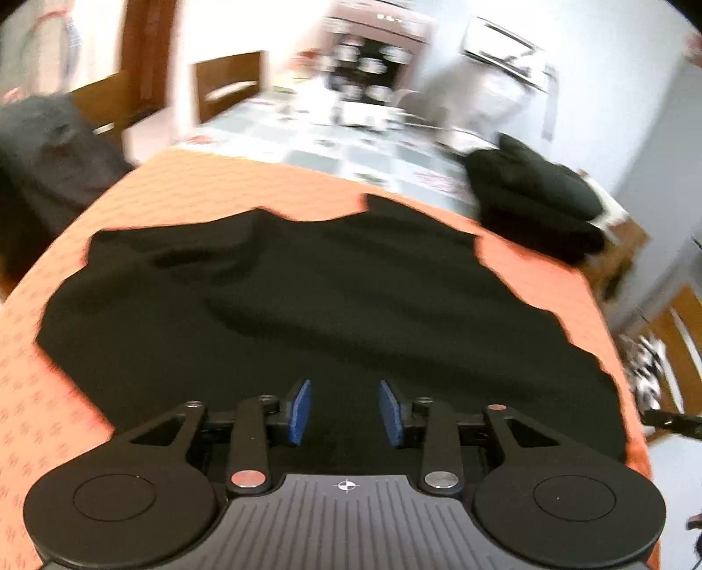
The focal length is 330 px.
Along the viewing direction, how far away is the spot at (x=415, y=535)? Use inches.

1.7 inches

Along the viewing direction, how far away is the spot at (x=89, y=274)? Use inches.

8.7 inches

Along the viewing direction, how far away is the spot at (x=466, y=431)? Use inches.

3.3 inches

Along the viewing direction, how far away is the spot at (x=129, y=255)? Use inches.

9.6 inches

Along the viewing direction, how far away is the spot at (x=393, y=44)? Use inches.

27.0 inches

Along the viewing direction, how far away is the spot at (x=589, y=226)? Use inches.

17.6 inches

